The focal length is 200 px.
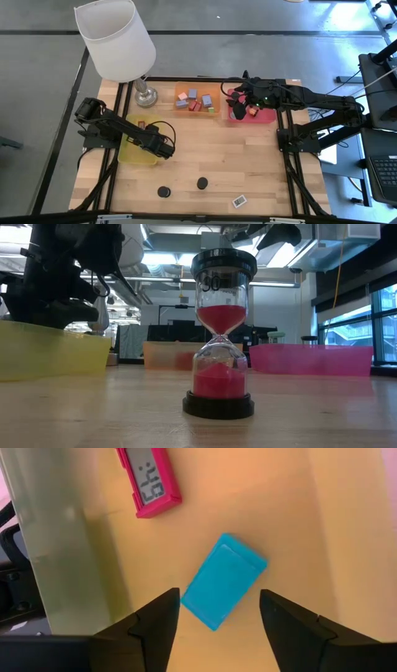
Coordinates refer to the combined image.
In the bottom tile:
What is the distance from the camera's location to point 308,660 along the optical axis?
0.065 metres

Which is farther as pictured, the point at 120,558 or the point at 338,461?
the point at 120,558

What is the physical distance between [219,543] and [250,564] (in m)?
0.024

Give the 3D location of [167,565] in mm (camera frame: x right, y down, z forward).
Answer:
(-27, 3, 166)

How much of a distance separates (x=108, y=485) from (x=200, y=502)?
90 mm

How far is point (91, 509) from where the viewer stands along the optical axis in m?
0.181

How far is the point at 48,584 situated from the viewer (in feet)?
0.512

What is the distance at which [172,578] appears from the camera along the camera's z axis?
16.6 centimetres

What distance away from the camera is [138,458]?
5.88 inches

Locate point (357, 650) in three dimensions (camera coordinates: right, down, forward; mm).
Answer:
(37, 21, 47)

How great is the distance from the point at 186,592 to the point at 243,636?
0.054 meters

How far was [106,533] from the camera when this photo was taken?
0.186m

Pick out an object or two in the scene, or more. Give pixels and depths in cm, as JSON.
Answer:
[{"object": "small red digital timer", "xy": [149, 479], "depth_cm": 14.9}, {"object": "teal block", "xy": [224, 582], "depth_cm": 13.4}]

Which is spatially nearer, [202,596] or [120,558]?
[202,596]

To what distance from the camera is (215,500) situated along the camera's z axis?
0.467ft

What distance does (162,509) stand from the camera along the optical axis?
152mm

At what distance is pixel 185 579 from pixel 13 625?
0.125 meters

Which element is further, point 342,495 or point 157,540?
point 157,540
